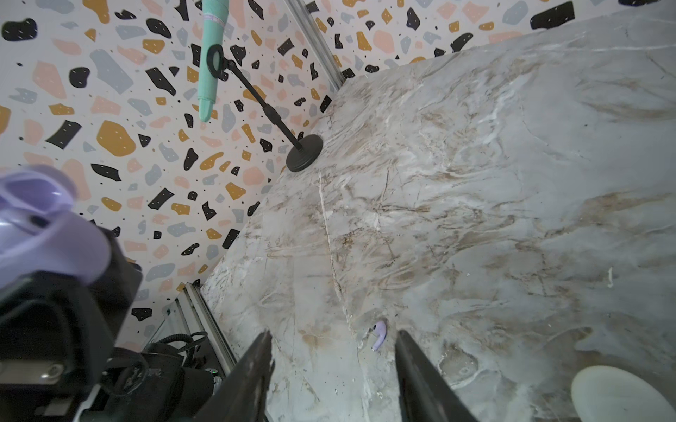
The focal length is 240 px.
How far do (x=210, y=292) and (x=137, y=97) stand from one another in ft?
1.388

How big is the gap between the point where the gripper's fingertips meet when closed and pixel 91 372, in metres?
0.130

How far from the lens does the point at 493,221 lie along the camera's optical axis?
0.944ft

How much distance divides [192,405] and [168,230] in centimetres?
38.2

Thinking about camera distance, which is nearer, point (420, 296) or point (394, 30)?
point (420, 296)

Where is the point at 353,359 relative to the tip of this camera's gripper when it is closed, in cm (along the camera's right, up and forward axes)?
(2.6, -12.3, 19.7)

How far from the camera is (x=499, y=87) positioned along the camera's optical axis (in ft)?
1.293

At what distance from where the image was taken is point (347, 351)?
0.301 meters

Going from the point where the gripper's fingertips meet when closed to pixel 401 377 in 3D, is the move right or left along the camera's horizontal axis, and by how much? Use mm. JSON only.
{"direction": "right", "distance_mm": 25}

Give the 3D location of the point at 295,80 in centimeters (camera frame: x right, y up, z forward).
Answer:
(-11.4, 36.3, 71.2)

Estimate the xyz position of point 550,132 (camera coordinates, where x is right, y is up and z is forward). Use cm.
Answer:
(28.3, 9.4, 30.8)

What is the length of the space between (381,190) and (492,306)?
0.742 feet

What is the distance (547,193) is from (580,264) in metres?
0.082

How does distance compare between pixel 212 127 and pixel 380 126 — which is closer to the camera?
pixel 380 126

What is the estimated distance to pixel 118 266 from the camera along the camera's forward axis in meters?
0.129

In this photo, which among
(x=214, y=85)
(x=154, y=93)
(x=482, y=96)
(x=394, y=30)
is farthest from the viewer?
(x=394, y=30)

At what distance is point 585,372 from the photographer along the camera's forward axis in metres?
0.182

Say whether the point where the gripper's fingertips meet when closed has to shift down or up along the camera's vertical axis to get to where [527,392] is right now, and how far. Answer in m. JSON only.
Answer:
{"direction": "down", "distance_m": 0.095}

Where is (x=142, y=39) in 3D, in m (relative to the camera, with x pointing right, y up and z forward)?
(-0.393, 0.329, 0.490)

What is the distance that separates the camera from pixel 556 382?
0.639 feet

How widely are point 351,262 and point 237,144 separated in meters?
0.465

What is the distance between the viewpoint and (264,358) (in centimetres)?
8.3

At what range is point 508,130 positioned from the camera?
1.126 feet

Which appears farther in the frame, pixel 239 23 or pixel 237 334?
pixel 239 23

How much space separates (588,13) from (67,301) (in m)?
0.685

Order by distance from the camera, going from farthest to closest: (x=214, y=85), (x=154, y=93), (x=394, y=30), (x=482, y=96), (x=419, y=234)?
(x=394, y=30) → (x=154, y=93) → (x=214, y=85) → (x=482, y=96) → (x=419, y=234)

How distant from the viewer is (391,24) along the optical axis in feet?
1.876
